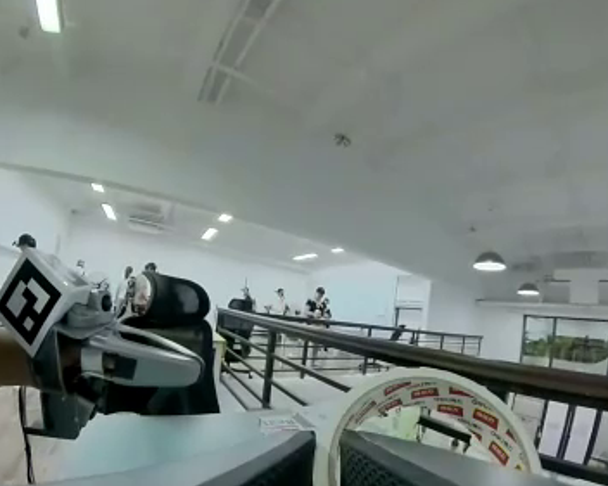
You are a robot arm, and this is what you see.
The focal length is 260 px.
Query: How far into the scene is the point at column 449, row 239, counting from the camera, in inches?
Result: 210.1 in.
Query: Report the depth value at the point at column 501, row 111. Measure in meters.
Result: 2.528 m.
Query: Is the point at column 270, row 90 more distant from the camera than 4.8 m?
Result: No.
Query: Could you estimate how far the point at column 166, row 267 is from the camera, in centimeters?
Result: 642.8 cm.
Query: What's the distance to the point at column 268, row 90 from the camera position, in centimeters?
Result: 294.9 cm.
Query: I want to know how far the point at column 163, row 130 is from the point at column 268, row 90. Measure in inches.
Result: 51.8 in.
